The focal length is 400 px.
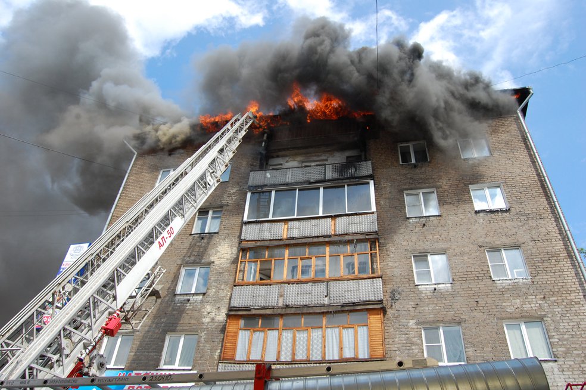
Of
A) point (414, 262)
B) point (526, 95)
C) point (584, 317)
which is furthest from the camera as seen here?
point (526, 95)

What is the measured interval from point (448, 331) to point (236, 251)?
727 cm

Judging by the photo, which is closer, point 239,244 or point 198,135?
point 239,244

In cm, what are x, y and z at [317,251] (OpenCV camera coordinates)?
(81, 190, 1365)

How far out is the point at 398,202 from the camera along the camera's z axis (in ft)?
47.2

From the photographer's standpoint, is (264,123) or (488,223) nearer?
(488,223)

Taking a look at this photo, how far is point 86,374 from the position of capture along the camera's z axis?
8492 mm

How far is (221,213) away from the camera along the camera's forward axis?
627 inches

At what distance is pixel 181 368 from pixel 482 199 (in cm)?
1113

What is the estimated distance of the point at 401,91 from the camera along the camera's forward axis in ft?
53.7

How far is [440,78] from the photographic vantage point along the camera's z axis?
55.7ft

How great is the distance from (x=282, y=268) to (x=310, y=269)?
0.96 meters

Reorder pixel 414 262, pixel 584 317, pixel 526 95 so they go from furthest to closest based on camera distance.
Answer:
pixel 526 95 → pixel 414 262 → pixel 584 317

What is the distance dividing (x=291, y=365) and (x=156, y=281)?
4.88 metres

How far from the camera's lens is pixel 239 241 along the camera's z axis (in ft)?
48.1

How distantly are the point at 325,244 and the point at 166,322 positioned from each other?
226 inches

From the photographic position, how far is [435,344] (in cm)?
1112

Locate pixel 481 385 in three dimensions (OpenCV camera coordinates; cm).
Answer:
(283, 286, 609)

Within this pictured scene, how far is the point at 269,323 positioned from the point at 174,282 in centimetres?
387

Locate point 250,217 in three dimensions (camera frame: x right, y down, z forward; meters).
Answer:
(-1.59, 0.85, 15.09)

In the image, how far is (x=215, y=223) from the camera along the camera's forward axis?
15.7m

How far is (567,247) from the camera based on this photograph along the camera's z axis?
1196 cm

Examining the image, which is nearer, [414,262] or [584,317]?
[584,317]
